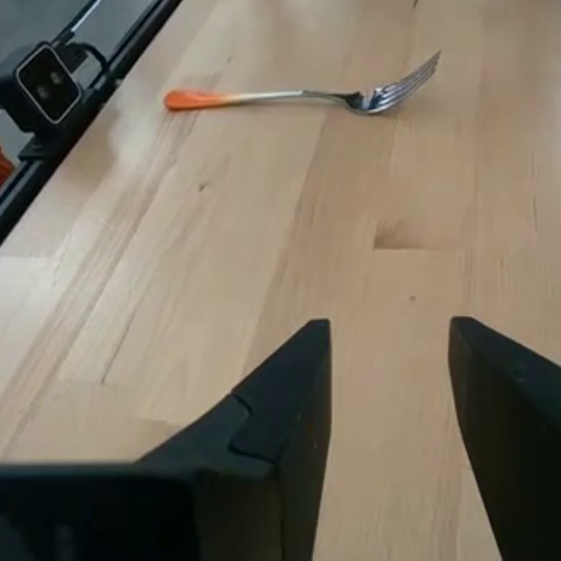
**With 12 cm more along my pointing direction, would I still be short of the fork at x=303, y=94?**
yes

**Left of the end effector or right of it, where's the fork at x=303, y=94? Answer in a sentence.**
In this image, the fork at x=303, y=94 sits on the gripper's left.

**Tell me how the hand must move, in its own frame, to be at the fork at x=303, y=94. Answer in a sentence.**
Measured from the fingertips in the end effector's frame, the fork at x=303, y=94 lies 3.8 cm left, 2.5 cm up and 28.2 cm forward.

